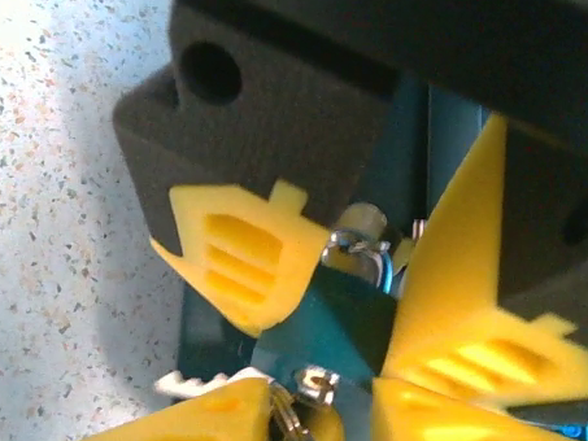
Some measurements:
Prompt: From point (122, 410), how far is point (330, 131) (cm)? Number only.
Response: 19.0

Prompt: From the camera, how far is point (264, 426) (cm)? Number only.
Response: 7.5

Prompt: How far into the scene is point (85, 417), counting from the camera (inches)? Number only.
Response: 7.4

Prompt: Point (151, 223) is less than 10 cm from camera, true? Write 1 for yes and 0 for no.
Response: 1

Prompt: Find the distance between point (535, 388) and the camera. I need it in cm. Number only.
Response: 6.5

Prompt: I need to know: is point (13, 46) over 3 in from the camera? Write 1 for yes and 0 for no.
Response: 1

